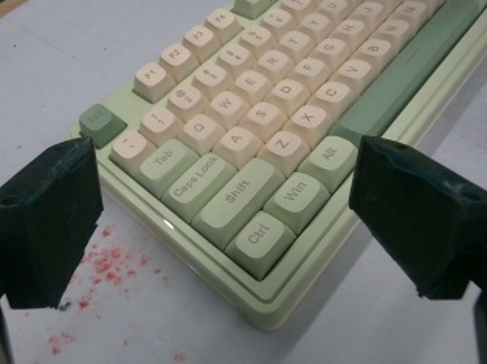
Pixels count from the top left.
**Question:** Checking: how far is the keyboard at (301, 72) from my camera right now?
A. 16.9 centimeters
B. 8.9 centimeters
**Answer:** A. 16.9 centimeters

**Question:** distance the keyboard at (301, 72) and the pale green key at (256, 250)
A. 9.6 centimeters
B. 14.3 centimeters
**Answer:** A. 9.6 centimeters

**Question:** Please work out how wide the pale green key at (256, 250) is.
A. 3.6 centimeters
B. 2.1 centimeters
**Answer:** B. 2.1 centimeters

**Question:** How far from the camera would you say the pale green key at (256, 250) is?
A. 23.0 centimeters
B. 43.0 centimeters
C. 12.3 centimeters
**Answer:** C. 12.3 centimeters

